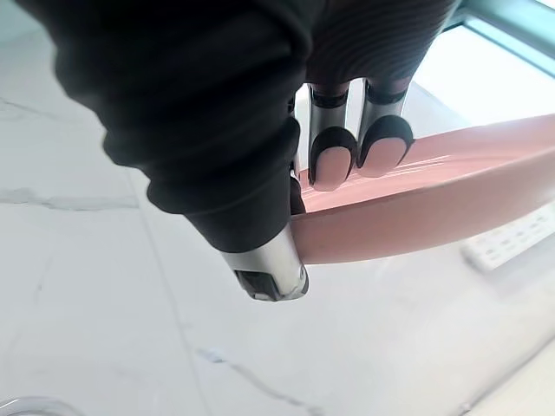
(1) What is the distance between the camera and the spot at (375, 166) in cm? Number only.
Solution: 12.8
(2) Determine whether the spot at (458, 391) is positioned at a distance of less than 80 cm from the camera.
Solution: yep
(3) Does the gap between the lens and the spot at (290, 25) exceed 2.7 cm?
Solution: yep
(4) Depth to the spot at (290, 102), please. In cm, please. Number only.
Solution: 6.8
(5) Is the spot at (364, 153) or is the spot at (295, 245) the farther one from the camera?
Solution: spot at (364, 153)
